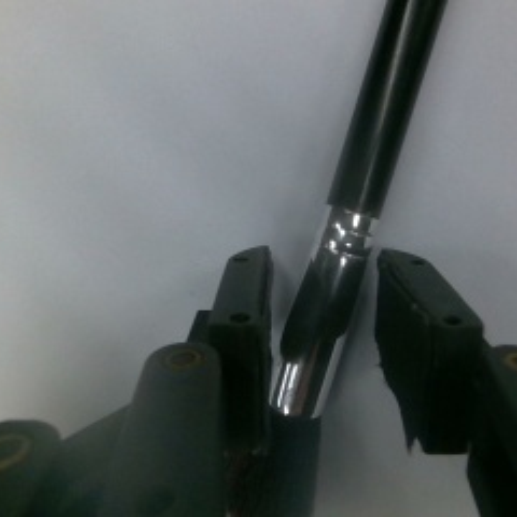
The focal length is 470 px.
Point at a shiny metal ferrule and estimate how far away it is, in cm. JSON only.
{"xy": [317, 324], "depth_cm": 8.8}
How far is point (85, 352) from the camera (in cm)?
12.3
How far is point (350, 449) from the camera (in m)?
0.115
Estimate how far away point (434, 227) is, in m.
0.105
